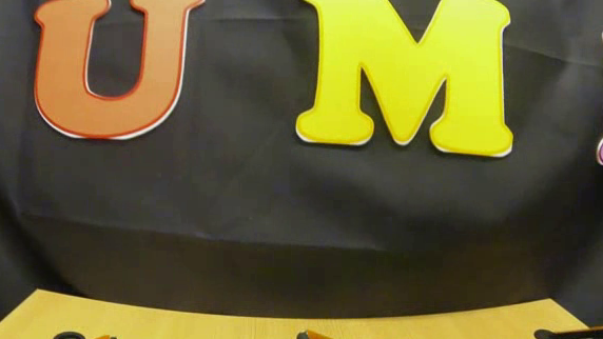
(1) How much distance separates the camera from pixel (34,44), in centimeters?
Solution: about 34.5 centimeters
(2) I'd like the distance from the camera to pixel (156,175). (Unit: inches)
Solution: about 16.7 inches
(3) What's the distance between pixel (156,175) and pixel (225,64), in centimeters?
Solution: about 19.5 centimeters
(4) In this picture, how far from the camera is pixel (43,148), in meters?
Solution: about 0.377 meters
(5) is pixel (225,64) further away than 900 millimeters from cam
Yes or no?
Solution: no
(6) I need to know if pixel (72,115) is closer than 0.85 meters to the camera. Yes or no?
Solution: yes
